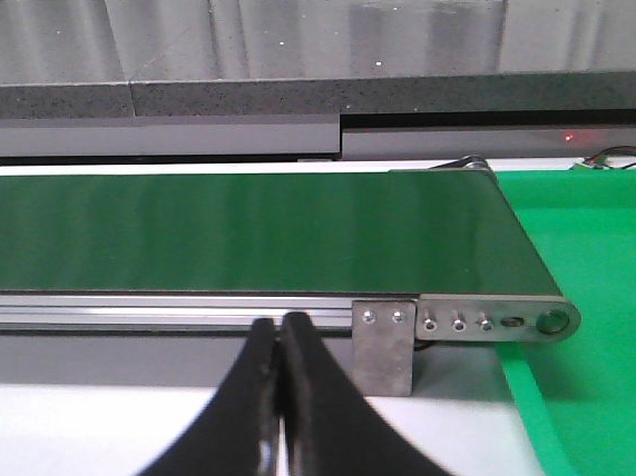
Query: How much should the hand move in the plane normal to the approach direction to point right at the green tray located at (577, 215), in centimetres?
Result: right: 25.4 centimeters / down: 10.3 centimeters
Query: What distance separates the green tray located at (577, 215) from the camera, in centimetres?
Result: 47.7 centimeters
